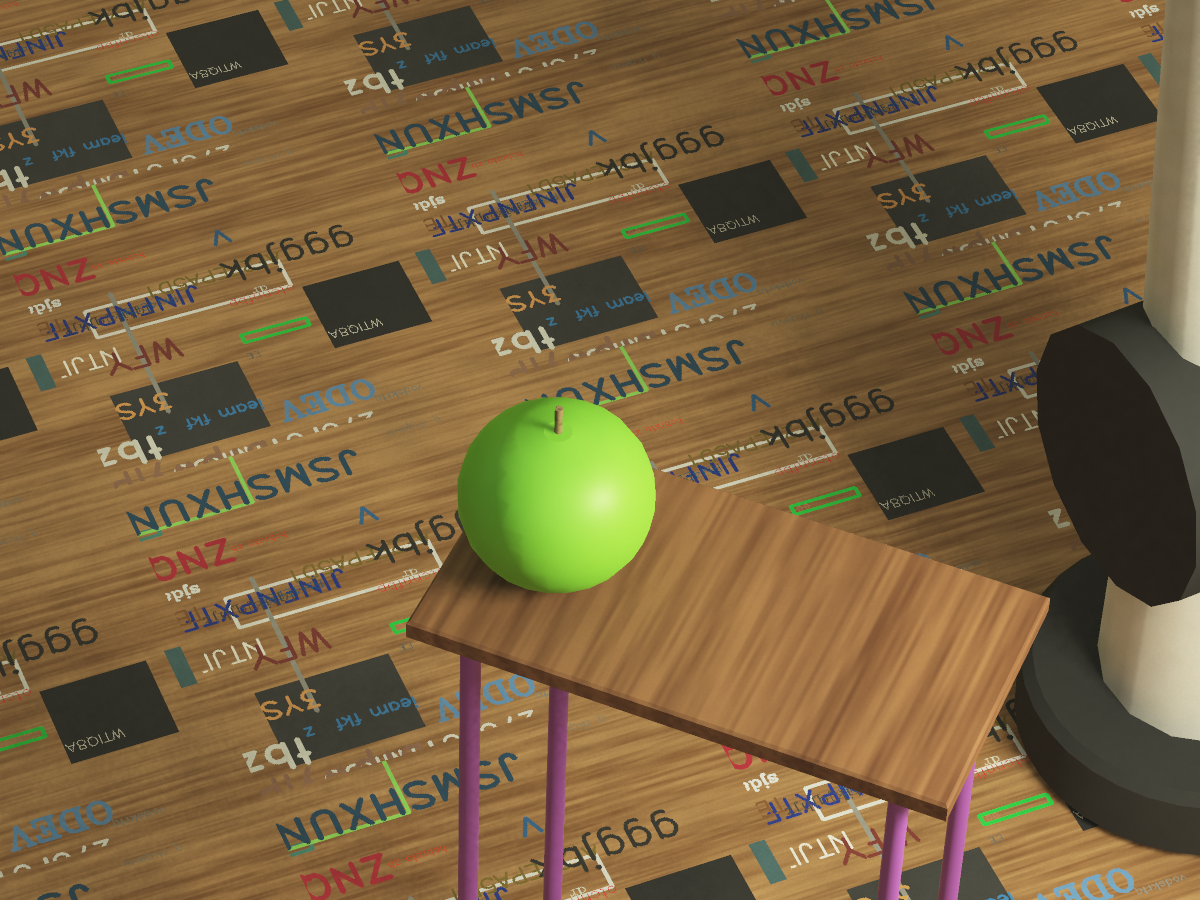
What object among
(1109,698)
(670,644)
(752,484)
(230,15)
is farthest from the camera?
(230,15)

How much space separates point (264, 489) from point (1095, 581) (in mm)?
332

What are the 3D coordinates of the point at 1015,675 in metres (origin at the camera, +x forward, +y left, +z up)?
(1.461, -0.129, -0.070)

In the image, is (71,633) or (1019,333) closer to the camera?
(71,633)

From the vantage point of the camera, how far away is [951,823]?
5.096 feet

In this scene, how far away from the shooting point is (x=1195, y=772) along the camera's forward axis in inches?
68.14

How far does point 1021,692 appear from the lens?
1.771 metres

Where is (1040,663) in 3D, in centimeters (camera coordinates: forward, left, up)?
(176.5, -16.6, -8.0)

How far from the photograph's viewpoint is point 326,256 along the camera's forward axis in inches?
77.04

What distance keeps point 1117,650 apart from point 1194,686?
0.035 metres

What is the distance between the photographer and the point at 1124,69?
2051 mm

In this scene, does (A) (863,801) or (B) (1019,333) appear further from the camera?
(B) (1019,333)

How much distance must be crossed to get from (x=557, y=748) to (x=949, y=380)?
0.367 metres

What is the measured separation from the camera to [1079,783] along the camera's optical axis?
174.6 cm

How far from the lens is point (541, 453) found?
1.437 metres

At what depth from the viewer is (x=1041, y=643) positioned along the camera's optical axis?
5.815ft

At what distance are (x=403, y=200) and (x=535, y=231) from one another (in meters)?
0.059

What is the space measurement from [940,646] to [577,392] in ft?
1.531

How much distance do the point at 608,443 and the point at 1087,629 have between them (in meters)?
0.387

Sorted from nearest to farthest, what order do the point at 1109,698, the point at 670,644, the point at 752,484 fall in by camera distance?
the point at 670,644 < the point at 1109,698 < the point at 752,484

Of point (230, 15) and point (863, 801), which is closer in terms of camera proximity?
point (863, 801)

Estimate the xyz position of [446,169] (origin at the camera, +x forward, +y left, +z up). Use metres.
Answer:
(1.995, 0.065, 0.119)

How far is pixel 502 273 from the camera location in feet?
6.406
